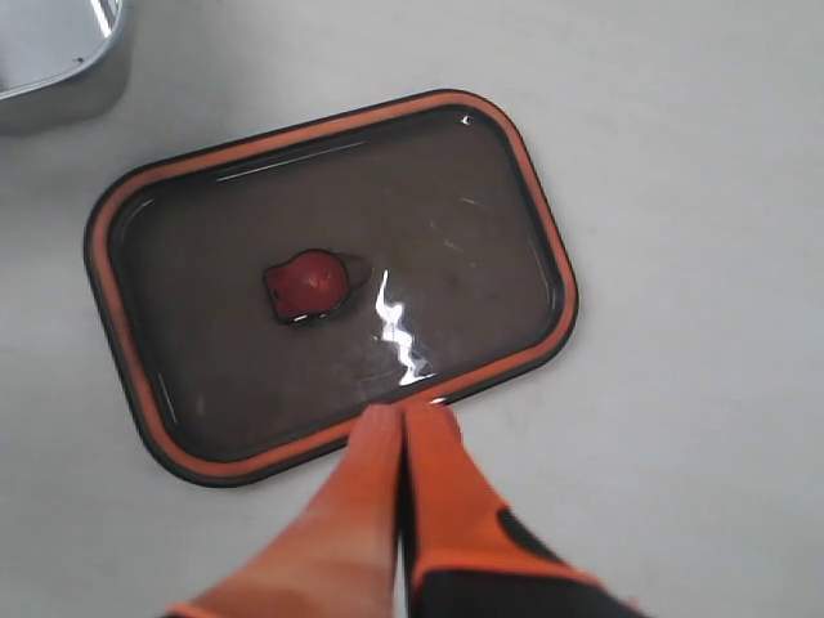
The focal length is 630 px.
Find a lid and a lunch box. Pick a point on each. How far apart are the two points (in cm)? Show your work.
Lid: at (231, 283), depth: about 30.4 cm
Lunch box: at (58, 58), depth: about 30.4 cm
Difference across the image: about 13.4 cm
Depth difference = 30.4 - 30.4 = 0.0 cm
Straight-line distance = sqrt(difference across the image^2 + depth difference^2) = sqrt(13.4^2 + 0.0^2) = 13.4 cm
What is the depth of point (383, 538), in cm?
7.4
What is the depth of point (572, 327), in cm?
32.9
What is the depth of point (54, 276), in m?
0.291
